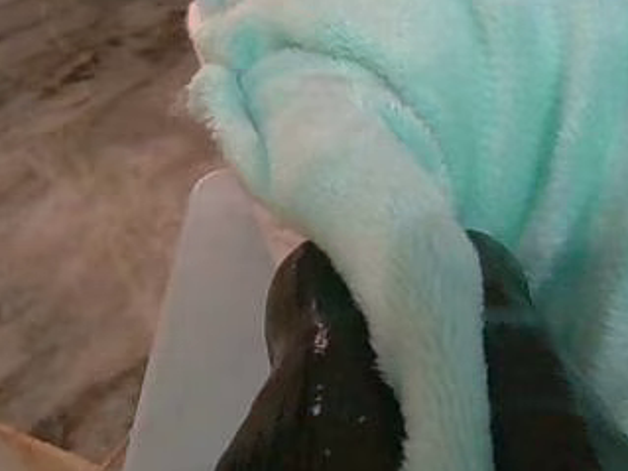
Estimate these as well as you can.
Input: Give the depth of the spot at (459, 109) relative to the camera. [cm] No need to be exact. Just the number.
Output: 10
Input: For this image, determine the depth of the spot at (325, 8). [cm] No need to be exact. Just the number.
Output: 10
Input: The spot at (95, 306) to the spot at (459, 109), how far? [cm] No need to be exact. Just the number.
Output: 71
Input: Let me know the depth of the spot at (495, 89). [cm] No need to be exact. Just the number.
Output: 10
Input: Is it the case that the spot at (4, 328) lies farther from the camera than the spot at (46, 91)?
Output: No
